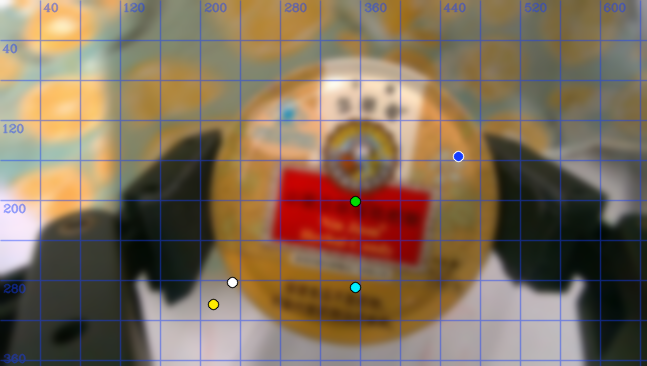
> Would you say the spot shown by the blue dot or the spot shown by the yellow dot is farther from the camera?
The farther one is the spot shown by the yellow dot.
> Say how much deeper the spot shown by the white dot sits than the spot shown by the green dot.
Depth difference is 0.129 meters.
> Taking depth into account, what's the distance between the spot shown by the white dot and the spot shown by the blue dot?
About 0.168 meters apart.
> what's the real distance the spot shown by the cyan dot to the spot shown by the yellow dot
~0.151 meters
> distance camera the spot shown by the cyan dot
The depth is 0.073 meters.
